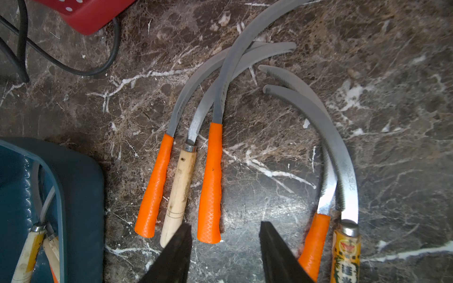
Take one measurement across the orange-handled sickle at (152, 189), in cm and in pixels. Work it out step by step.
Physical size ≈ 14.4 cm
Edges: (143, 237), (164, 134)
Size in the image = sqrt((164 - 143)^2 + (237 - 134)^2) = 105 px
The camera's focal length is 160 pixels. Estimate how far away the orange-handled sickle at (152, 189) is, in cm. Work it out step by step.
Distance = focal length * physical size / size in the image = 160 * 14.4 / 105 = 21.9 cm
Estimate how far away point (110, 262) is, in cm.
29.2
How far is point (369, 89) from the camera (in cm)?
15.4
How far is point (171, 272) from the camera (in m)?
0.064
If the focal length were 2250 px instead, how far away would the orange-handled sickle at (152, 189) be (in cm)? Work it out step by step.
Distance = focal length * physical size / size in the image = 2250 * 14.4 / 105 = 308.6 cm
